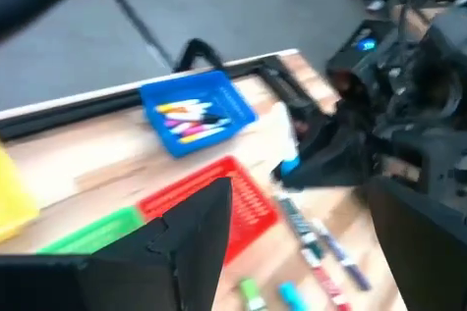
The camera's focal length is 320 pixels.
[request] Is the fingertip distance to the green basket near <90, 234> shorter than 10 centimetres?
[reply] No
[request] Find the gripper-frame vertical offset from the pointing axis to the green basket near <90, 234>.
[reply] Down by 14.5 centimetres
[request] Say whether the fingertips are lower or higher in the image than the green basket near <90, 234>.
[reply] Higher
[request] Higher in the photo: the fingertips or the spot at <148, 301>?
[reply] The fingertips
